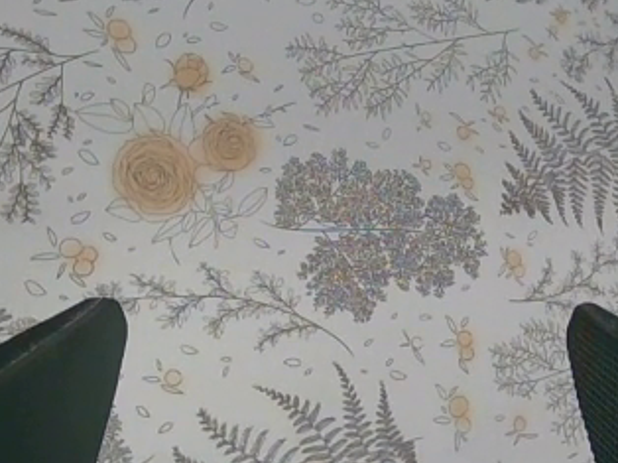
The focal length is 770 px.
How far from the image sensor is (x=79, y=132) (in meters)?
0.349

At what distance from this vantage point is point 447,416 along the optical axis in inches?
15.94

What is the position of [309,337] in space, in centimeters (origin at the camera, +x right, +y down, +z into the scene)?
(0.1, 5.2, 37.9)

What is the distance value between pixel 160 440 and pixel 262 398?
0.166 feet

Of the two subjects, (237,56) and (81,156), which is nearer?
(81,156)

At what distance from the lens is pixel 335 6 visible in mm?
426

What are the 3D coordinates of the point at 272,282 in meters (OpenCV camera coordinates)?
(-0.017, 0.025, 0.376)

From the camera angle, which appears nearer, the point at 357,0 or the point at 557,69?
the point at 357,0

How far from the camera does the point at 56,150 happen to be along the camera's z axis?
1.124ft

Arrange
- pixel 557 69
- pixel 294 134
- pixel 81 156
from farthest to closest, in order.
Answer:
1. pixel 557 69
2. pixel 294 134
3. pixel 81 156

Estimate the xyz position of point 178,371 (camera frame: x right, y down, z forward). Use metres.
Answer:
(-0.058, 0.062, 0.347)

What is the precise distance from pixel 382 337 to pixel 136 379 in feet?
0.417

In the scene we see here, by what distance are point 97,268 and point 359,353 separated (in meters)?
0.135

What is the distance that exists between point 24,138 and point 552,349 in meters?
0.306

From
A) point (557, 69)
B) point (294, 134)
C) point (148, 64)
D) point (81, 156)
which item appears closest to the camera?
point (81, 156)

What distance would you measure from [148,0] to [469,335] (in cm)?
24.1

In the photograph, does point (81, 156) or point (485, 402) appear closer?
point (81, 156)

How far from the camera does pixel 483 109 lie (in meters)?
0.459

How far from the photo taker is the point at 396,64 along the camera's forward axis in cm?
43.7

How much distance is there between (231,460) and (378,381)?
0.281 ft

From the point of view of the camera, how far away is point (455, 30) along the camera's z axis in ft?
1.513

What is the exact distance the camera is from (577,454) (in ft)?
1.441

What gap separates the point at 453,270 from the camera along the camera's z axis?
0.425 meters
